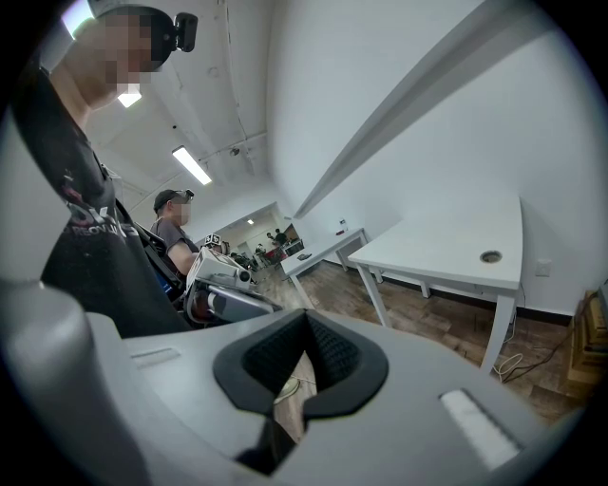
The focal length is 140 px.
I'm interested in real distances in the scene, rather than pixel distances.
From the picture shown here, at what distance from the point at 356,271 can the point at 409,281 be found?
1042 mm

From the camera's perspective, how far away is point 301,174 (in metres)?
1.954

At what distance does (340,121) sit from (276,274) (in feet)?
13.479

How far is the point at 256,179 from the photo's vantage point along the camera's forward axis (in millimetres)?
3580

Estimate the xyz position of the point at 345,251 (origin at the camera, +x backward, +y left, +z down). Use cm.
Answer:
(-220.8, -60.3, 17.6)

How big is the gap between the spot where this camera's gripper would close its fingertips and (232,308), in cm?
8.9

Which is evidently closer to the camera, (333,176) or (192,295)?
(192,295)

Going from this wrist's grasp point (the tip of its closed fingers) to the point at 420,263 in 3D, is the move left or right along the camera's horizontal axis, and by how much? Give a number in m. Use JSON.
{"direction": "right", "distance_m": 0.403}

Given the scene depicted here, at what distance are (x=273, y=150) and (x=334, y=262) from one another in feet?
8.534

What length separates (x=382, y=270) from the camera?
2.089 feet

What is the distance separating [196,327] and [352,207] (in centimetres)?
162.5

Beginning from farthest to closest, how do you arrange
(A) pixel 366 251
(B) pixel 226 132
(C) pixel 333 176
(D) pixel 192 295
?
(B) pixel 226 132
(C) pixel 333 176
(A) pixel 366 251
(D) pixel 192 295

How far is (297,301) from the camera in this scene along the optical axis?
7.588 ft

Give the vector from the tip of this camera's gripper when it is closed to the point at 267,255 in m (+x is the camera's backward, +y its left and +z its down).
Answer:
(-4.502, 1.302, 0.472)

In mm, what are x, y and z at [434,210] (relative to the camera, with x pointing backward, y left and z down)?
(-727, -816, -190)

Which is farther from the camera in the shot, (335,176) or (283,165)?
(283,165)

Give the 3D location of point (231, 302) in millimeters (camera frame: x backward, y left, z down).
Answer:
(-143, 85, 70)

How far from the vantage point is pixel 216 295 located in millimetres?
148

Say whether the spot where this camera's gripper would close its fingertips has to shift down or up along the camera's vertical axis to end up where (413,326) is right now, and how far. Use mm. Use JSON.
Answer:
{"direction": "down", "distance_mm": 601}

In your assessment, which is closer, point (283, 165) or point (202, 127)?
point (202, 127)

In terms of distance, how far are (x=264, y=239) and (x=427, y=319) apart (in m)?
4.497

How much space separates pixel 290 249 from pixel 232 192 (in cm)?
221.4

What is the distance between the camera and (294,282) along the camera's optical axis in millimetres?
1388

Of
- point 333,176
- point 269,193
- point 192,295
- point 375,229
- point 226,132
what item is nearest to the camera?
point 192,295

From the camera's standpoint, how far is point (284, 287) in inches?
127.10

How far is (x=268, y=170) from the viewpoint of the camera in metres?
3.543

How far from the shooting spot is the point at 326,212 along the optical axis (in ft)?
7.198
